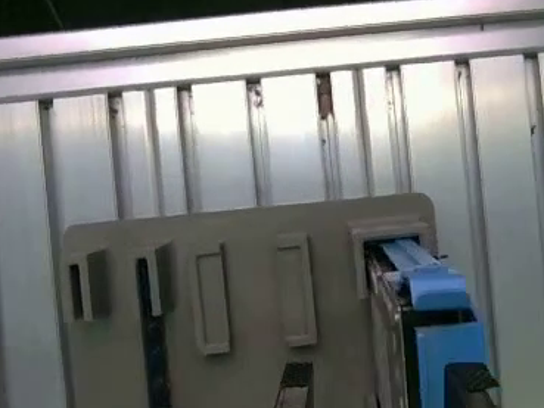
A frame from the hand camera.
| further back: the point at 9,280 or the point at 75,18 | point at 75,18 |
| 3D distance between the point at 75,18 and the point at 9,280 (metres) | 0.952 |
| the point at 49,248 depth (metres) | 0.349 |
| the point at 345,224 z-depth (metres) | 0.320 |
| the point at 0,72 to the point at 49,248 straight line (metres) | 0.104 |
